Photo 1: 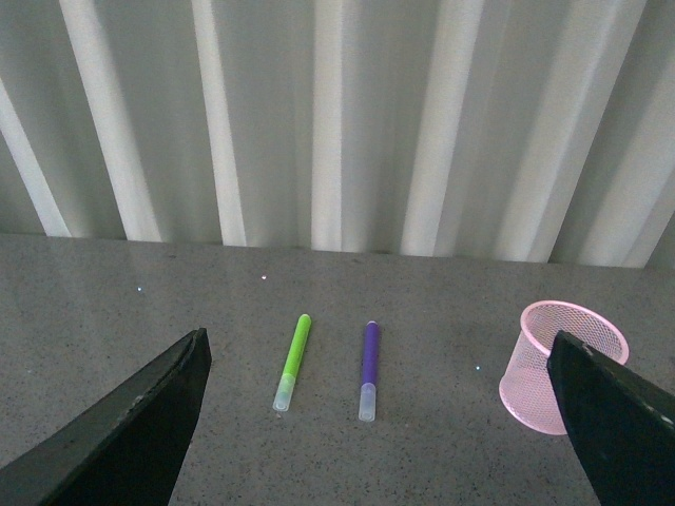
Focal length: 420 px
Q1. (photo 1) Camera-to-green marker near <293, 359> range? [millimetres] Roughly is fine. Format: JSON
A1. {"estimate_mm": 455}

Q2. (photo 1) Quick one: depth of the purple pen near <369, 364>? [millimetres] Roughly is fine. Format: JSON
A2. {"estimate_mm": 458}

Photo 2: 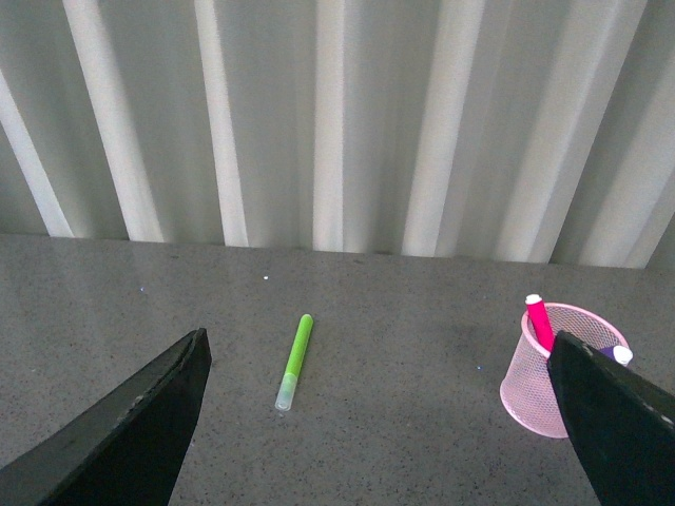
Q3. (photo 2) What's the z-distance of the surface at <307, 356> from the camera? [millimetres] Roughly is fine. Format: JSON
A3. {"estimate_mm": 479}

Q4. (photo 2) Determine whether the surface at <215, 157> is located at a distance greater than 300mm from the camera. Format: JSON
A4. {"estimate": true}

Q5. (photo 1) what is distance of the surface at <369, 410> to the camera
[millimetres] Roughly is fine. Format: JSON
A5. {"estimate_mm": 408}

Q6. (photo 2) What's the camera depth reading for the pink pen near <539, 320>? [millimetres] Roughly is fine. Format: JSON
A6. {"estimate_mm": 362}

